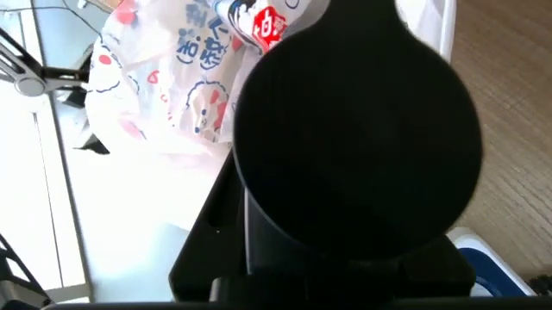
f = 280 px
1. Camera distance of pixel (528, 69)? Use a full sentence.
The distance between the lens and pixel (528, 69) is 20 cm.
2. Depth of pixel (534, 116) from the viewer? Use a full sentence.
The range from the camera to pixel (534, 116) is 19 cm.
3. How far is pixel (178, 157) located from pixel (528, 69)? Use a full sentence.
As the crow flies, pixel (178, 157) to pixel (528, 69) is 27 cm.
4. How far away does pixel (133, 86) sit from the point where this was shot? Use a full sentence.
In this image, the depth of pixel (133, 86) is roughly 29 cm.
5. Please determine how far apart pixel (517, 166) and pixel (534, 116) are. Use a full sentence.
The real-world distance between pixel (517, 166) and pixel (534, 116) is approximately 4 cm.
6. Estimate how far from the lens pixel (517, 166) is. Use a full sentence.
Pixel (517, 166) is at a depth of 19 cm.
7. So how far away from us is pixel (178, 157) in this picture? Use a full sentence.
Pixel (178, 157) sits 22 cm from the camera.
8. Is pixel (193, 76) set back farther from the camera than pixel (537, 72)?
yes
